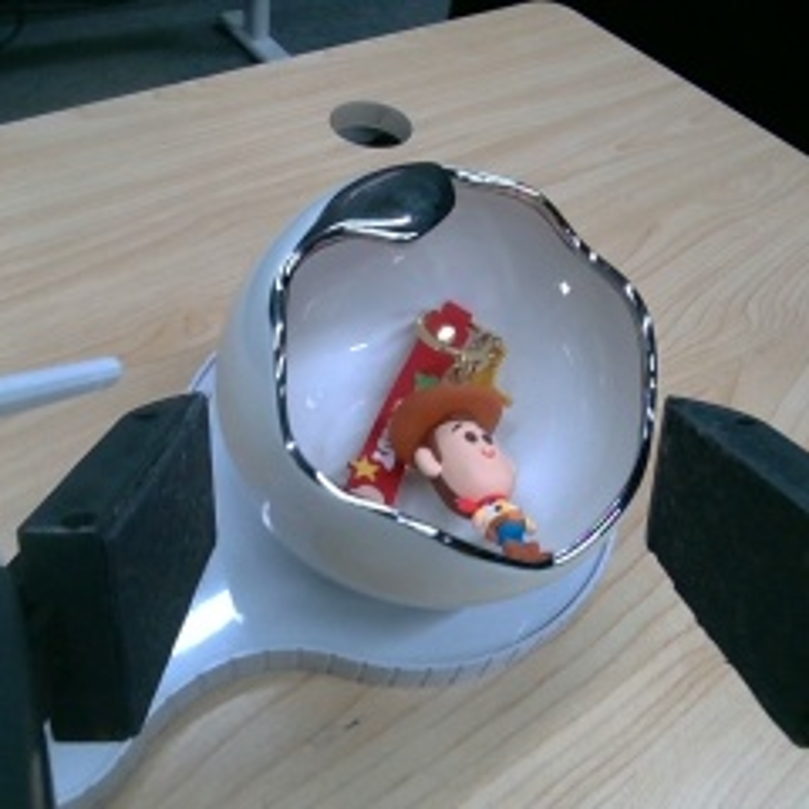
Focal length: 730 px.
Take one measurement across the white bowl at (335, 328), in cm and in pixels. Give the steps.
Real size ≈ 13.4 cm
Opposite edges: (394, 597), (479, 174)
Apparent size = √((479 - 394)² + (597 - 174)²) = 431 px
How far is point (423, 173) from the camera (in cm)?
20.6
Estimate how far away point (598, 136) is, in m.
0.461
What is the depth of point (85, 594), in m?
0.068
